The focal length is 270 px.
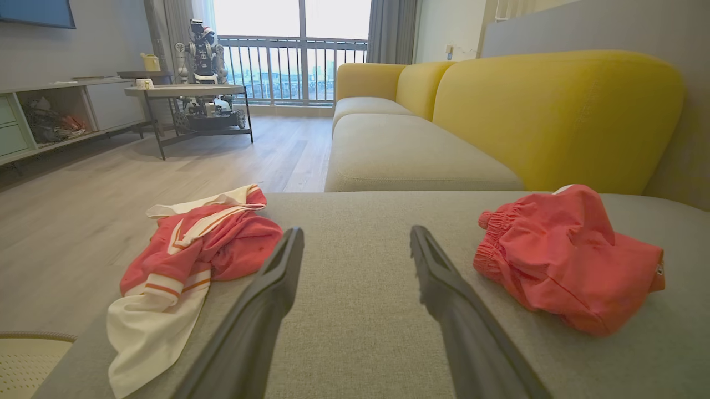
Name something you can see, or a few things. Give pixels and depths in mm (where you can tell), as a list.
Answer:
- low table (188, 92): 1818 mm
- balcony window (288, 56)

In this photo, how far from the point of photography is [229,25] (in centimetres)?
352.1

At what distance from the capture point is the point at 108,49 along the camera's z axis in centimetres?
233.9

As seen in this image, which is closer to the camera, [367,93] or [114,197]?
[114,197]

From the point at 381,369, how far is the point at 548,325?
6.77 inches

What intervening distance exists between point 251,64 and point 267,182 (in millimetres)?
2970

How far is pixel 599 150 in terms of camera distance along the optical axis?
26.57 inches

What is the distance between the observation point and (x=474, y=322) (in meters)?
0.067

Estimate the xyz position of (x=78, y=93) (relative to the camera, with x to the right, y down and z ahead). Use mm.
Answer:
(-1934, -826, 1786)

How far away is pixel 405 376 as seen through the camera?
0.717 feet

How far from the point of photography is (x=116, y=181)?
1.526 m

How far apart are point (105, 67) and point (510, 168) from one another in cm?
330.9

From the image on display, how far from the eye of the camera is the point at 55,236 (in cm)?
102.7

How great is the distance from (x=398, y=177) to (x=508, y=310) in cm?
50.4

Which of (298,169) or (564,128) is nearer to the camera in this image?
(564,128)

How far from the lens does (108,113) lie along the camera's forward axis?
200.1 centimetres

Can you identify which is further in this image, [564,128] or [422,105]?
[422,105]

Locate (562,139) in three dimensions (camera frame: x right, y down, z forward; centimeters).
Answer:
(54.4, -18.9, 69.5)
